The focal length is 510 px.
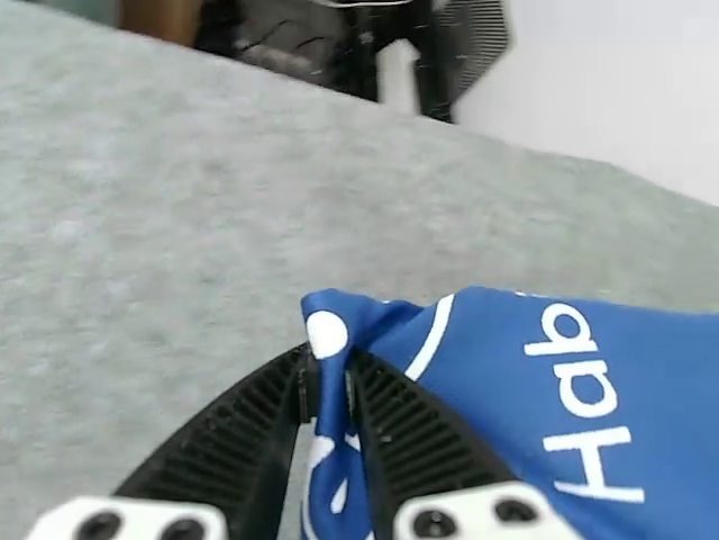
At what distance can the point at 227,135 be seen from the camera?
10.81 inches

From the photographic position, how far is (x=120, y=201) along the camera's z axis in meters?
0.24

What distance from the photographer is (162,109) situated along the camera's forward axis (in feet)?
0.87

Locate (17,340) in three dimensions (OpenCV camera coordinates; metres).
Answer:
(-0.130, 0.030, 0.203)

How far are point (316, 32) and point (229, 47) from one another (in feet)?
0.85

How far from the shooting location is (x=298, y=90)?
305 mm

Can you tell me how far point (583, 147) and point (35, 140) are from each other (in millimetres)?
775

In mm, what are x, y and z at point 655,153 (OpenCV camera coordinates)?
(412, -149, 688)

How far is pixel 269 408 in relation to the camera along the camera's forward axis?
104 mm

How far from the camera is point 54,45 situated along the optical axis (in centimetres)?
25.3

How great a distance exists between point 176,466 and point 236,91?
9.51 inches

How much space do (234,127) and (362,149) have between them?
0.08 meters

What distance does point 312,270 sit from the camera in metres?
0.27

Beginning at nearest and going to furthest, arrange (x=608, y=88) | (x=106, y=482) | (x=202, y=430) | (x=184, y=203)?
(x=202, y=430), (x=106, y=482), (x=184, y=203), (x=608, y=88)

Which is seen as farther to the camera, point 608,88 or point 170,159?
point 608,88

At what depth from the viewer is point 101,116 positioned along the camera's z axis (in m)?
0.25

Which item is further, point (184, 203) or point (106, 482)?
point (184, 203)

